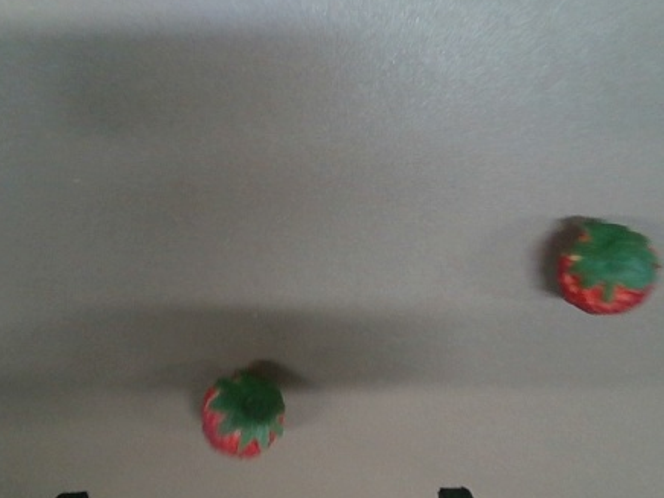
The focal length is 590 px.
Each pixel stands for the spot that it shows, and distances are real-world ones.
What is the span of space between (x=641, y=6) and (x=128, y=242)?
0.191 meters

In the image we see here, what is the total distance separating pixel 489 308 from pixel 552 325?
1.05 inches

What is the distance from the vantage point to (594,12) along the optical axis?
198 millimetres

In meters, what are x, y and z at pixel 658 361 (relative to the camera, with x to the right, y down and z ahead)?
(0.132, 0.046, 0.241)

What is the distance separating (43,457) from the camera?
0.243m

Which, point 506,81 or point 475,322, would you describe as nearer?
point 506,81

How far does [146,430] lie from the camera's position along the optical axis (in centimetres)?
24.1

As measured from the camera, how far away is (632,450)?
10.00 inches

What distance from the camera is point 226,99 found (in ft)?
0.658

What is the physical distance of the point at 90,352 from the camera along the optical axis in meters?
0.229

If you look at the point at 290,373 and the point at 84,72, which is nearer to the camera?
the point at 84,72

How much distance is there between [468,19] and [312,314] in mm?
116

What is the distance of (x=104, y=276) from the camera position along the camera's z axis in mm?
218

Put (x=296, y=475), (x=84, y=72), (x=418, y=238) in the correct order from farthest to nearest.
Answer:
(x=296, y=475) > (x=418, y=238) > (x=84, y=72)

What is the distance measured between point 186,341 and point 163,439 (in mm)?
49

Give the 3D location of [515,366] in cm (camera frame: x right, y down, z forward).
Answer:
(7.4, 4.8, 23.8)

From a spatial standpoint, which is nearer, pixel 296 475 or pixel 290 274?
pixel 290 274

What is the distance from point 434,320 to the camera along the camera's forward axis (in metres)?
0.230

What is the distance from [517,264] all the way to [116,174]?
0.150 m

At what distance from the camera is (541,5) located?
0.196 metres

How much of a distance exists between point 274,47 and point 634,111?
4.89 inches

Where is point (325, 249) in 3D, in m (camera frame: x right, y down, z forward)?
(-0.003, 0.000, 0.219)

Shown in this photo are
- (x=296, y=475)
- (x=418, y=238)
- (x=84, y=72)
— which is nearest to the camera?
(x=84, y=72)
